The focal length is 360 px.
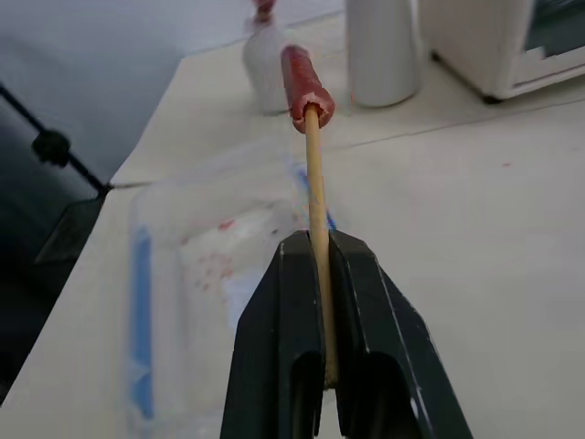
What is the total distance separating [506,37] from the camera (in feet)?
0.969

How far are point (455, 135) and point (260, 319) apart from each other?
341 millimetres

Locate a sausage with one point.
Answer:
(305, 84)

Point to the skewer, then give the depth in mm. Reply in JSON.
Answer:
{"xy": [315, 193], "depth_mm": 101}

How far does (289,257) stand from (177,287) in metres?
0.255

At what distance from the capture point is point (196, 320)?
0.279 metres

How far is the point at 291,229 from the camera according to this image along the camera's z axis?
0.320 metres

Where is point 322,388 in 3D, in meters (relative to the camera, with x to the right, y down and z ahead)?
(0.006, 0.029, 0.063)

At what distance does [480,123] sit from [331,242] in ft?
1.087

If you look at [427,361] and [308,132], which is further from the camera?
[308,132]

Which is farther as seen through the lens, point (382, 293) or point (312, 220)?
point (312, 220)

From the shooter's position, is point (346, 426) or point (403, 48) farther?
point (403, 48)

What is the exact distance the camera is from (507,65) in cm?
30.9

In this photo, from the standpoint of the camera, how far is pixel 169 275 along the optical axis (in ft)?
1.049

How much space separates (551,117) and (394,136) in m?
0.139

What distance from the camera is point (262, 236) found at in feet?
1.071

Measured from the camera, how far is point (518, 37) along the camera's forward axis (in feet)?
0.949

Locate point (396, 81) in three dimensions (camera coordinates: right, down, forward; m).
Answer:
(0.116, -0.148, 0.381)

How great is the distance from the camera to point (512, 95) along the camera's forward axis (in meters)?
0.330
